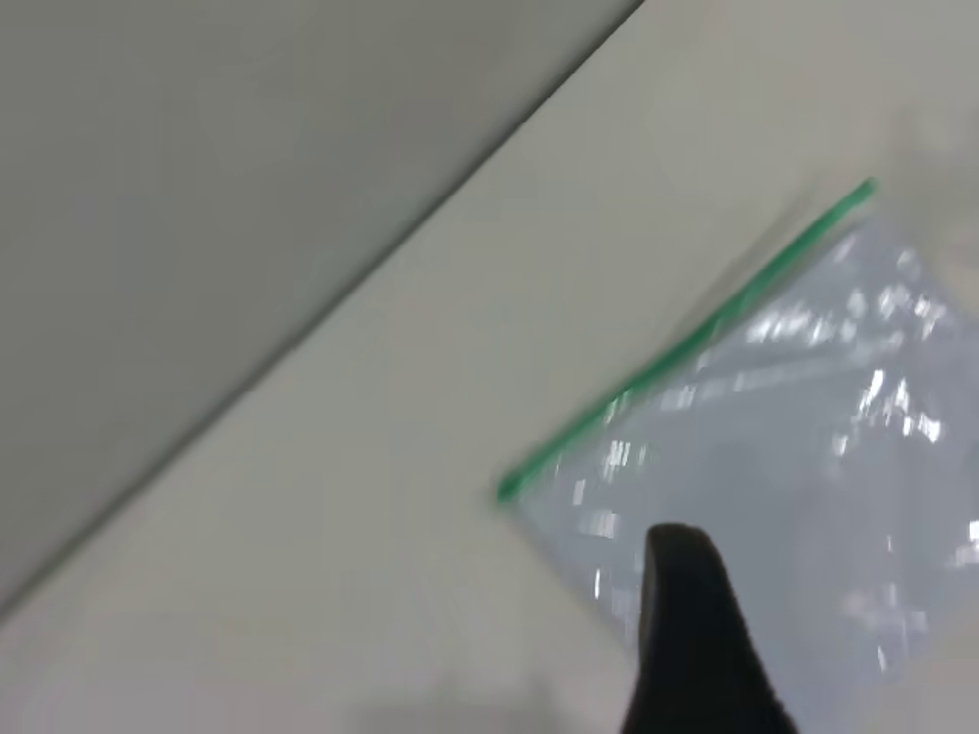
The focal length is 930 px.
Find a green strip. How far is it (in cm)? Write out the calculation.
Position in the image: (756, 289)
Endpoints: (497, 500), (875, 189)
Size in pixels = √((875 - 497)² + (500 - 189)²) = 489 px
Actual size ≈ 32.0 cm
Distance = focal length × actual size / size in pixels = 930 × 32.0 / 489 = 60.9 cm
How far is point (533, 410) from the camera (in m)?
0.596
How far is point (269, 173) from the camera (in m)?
0.454
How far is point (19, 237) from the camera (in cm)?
35.8
